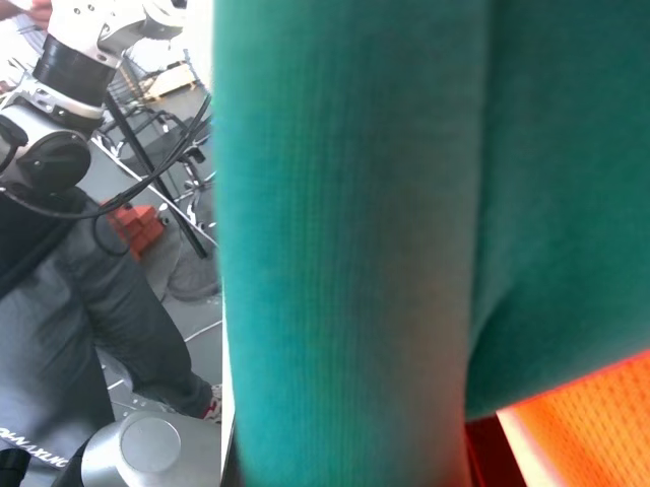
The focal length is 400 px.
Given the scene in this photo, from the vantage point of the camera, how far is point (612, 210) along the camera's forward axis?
6.5 centimetres

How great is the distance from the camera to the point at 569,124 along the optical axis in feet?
0.20

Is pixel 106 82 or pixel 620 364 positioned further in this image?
pixel 106 82

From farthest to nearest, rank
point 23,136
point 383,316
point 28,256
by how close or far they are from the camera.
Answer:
point 28,256
point 23,136
point 383,316

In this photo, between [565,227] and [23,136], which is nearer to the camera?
[565,227]

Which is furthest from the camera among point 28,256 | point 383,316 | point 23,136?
point 28,256

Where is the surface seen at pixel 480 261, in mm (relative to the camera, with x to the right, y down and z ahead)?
(26, 3, 65)

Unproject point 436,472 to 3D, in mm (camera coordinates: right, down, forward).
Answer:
(18, 36, 63)

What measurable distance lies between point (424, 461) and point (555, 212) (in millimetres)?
45

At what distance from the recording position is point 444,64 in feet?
0.19

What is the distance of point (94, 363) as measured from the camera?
68.3 centimetres

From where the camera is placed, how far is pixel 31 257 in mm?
571

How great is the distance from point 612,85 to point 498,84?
1.7 centimetres

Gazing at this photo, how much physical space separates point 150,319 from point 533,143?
84.7cm

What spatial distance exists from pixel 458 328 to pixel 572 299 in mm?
23

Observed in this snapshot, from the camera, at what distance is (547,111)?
0.06 meters

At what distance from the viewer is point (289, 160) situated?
0.06 metres

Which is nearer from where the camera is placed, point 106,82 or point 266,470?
point 266,470

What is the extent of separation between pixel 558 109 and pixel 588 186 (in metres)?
0.01

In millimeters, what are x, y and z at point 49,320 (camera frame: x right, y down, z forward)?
(-408, 117, 598)

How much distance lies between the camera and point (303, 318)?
0.06 m

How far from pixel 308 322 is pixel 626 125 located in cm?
5.7

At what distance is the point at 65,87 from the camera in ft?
1.04
